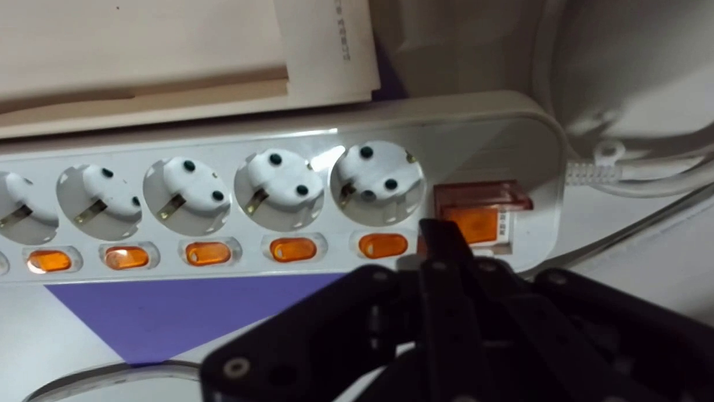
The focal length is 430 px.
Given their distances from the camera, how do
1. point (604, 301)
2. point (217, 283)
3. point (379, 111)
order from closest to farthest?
point (604, 301), point (379, 111), point (217, 283)

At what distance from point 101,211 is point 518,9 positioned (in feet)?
0.716

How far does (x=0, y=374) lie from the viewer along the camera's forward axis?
326mm

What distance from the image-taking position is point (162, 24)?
0.193 m

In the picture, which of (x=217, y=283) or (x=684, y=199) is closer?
(x=684, y=199)

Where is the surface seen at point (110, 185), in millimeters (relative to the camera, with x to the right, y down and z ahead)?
(-121, -8, 211)

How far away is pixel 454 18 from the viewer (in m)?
0.185

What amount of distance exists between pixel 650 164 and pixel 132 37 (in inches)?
9.50

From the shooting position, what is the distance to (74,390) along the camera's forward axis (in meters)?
0.316

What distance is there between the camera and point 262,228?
0.193 meters

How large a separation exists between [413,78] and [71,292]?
9.96 inches

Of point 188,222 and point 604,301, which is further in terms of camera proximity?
point 188,222

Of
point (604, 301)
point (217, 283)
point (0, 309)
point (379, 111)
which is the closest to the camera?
point (604, 301)

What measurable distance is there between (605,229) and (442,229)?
0.393 ft

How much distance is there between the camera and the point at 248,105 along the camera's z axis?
179mm

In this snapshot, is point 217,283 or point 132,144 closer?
point 132,144

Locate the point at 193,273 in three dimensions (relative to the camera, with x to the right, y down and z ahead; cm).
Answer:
(-8.2, 3.6, 21.5)

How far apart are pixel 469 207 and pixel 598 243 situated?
102 millimetres

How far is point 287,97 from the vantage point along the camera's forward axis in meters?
0.176

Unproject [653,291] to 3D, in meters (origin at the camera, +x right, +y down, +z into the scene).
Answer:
(0.169, 0.052, 0.241)

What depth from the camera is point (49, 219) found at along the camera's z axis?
0.222 m

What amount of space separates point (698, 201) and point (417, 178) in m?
0.141

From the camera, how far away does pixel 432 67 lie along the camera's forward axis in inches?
7.66
